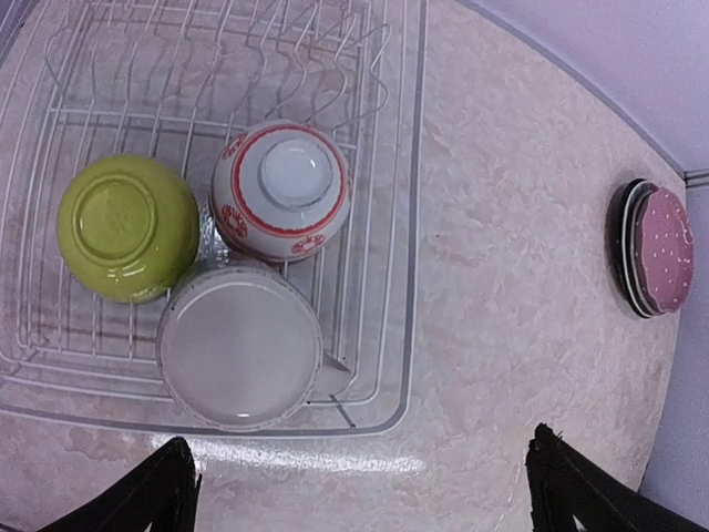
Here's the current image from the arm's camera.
From the hand's current position, the bowl near <129, 216> is to the left.
Along the gripper's pointing direction, the bowl near <129, 216> lies ahead of the fingertips by 0.15 m.
